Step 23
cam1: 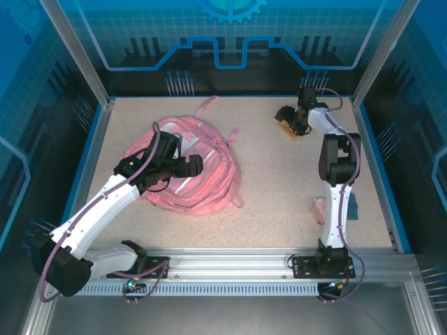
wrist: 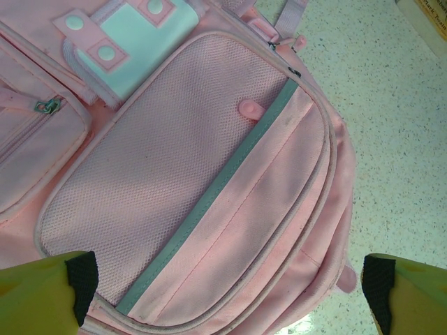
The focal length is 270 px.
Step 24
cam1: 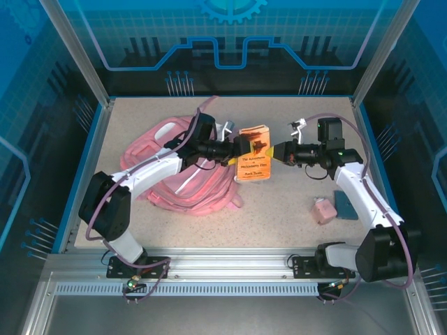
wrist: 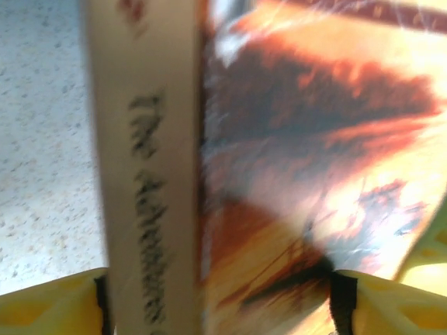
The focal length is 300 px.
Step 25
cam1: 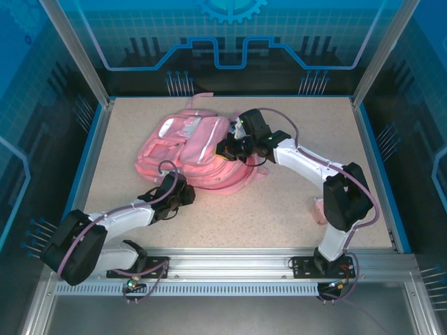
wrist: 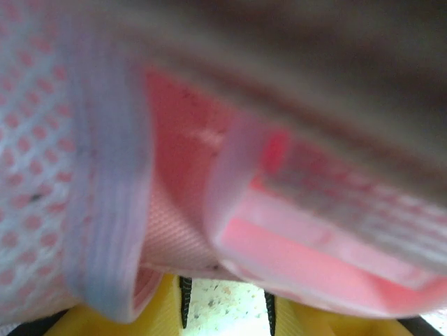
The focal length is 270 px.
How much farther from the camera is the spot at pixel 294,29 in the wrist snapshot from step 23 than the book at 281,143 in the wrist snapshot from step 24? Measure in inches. 11.4
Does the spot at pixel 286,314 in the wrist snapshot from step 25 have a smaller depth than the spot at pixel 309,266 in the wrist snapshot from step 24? Yes.
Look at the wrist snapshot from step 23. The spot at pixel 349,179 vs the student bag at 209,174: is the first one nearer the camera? No.
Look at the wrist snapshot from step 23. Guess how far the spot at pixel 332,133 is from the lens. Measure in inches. 8.9
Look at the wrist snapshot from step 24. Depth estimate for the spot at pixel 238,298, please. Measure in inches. 2.8
